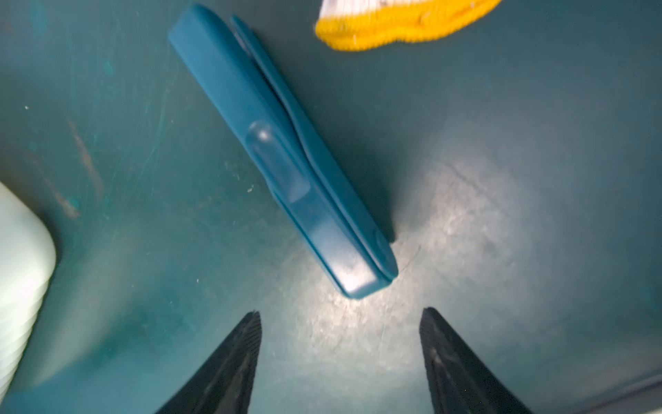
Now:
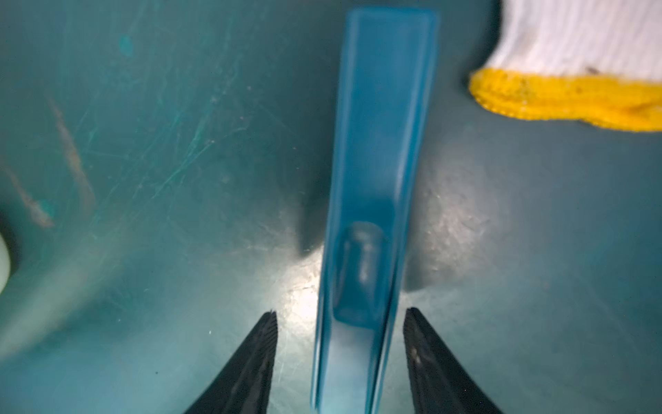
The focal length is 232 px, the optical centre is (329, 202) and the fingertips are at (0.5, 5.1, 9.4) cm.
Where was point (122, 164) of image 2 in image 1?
[118, 154]
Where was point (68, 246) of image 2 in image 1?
[90, 229]
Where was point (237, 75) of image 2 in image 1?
[178, 69]
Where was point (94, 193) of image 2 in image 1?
[102, 181]
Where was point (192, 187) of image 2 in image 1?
[165, 161]
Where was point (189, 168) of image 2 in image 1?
[160, 146]
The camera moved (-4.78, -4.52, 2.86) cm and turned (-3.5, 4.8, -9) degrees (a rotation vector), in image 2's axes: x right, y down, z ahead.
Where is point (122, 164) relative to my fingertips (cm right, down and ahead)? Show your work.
In image 1: (118, 154)
Lens distortion: small
With the camera's turn undone = (118, 154) rotated by (3.5, -4.8, 9) degrees = (87, 96)
Shift in y = 96 - 164 = -68 px
Pixels from centre = 96 - 202 = -106 px
Depth = (focal length · move down - pixels from centre · move ahead) / shift = (232 · (-4.52) - (-106) · 2.86) / (-68) = (-1048.64 - (-303.16)) / (-68) = -745.48 / (-68) = 11.0 cm
Right of the camera = (x - centre x) · depth / focal length = (122 - 329) · 11.0 / 232 = -9.8 cm
Down from the camera = (y - centre y) · depth / focal length = (164 - 202) · 11.0 / 232 = -1.8 cm
Offset = (right, down, depth) - fingertips = (-9.8, -1.8, 11.0) - (0.5, 5.1, 9.4) = (-10.3, -6.9, 1.6) cm
Between the fingers? no
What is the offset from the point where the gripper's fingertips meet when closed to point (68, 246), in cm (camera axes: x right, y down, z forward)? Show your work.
In image 1: (90, 229)
Lens distortion: small
With the camera's turn undone = (90, 229) rotated by (3.5, -4.8, 9) degrees = (46, 174)
Shift in y = 174 - 246 = -72 px
Pixels from centre = 174 - 202 = -28 px
Depth = (focal length · move down - pixels from centre · move ahead) / shift = (232 · (-4.52) - (-28) · 2.86) / (-72) = (-1048.64 - (-80.08)) / (-72) = -968.56 / (-72) = 13.5 cm
Right of the camera ≈ -15.2 cm
Down from the camera ≈ 2.4 cm
Offset = (right, down, depth) - fingertips = (-15.2, 2.4, 13.5) - (0.5, 5.1, 9.4) = (-15.7, -2.7, 4.1) cm
Between the fingers? no
